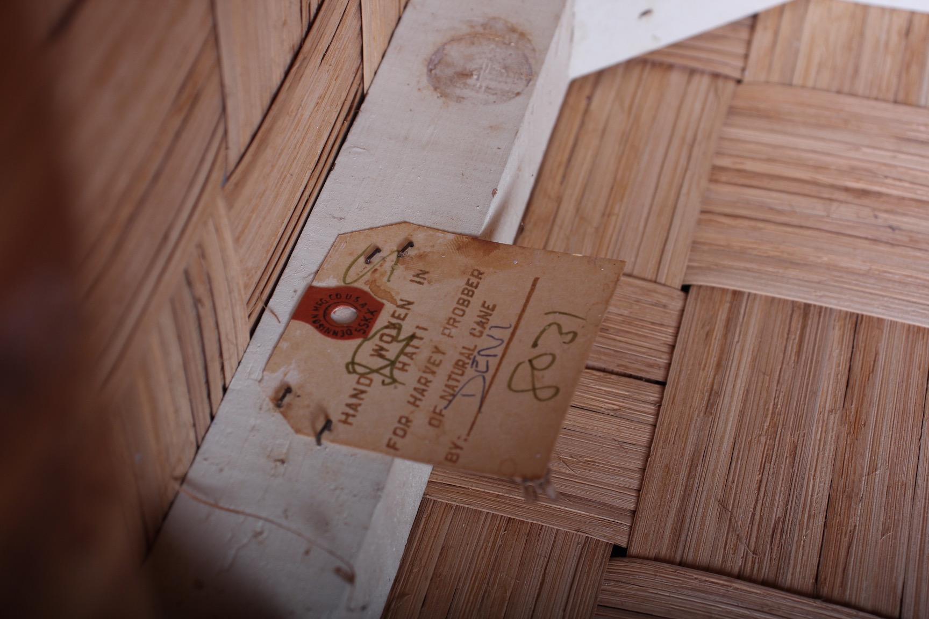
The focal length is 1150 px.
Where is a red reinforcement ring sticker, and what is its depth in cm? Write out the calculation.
Position in the image: (339, 311)
Opposite edges: (297, 308), (379, 315)
Apparent size = √((379 − 297)² + (315 − 308)²) = 82 px
True size ≈ 2.0 cm
Distance = focal length × true size / apparent size = 1150 × 2.0 / 82 = 28.0 cm
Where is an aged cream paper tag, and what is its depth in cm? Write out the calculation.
Position in the image: (440, 349)
Opposite edges: (268, 366), (594, 335)
Apparent size = √((594 − 268)² + (366 − 335)²) = 327 px
True size ≈ 7.7 cm
Distance = focal length × true size / apparent size = 1150 × 7.7 / 327 = 27.1 cm
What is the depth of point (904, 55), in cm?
36.7
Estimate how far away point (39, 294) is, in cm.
20.8
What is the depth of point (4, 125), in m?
0.20
